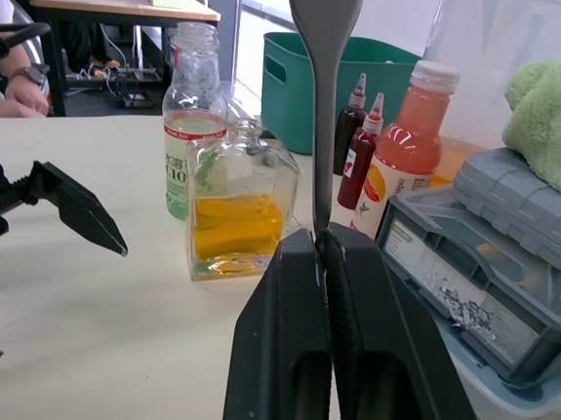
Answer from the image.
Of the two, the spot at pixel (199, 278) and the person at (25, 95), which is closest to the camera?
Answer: It looks like the spot at pixel (199, 278) is nearer.
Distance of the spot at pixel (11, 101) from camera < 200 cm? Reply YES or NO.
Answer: YES
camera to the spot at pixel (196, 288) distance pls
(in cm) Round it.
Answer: Close to 34 cm.
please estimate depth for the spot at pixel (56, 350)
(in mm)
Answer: 268 mm from the camera.
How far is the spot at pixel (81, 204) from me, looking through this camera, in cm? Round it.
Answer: I'd estimate 22 cm.
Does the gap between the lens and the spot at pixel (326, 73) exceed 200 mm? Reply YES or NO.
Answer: NO
